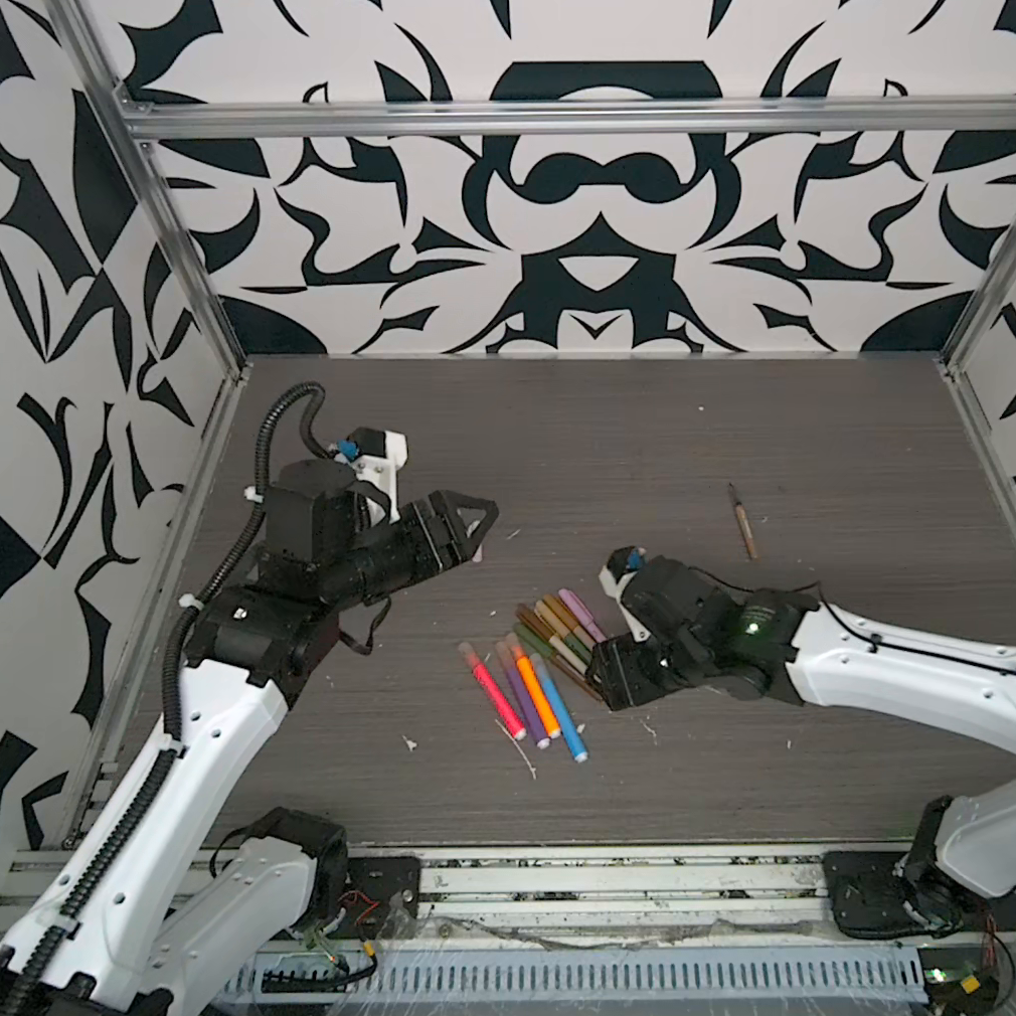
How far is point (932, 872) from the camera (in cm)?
65.2
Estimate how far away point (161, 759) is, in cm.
45.0
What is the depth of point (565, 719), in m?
0.86
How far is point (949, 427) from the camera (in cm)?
118.7
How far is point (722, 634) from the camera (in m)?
0.64
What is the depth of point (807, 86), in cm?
93.8
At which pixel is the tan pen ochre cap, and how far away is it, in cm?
(743, 519), 103.0 cm
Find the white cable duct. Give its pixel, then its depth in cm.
(576, 972), 71.3 cm
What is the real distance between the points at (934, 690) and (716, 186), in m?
0.76
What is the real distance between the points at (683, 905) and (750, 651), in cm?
34.4
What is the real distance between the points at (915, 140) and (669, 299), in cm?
39.3
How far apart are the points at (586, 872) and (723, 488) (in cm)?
51.4
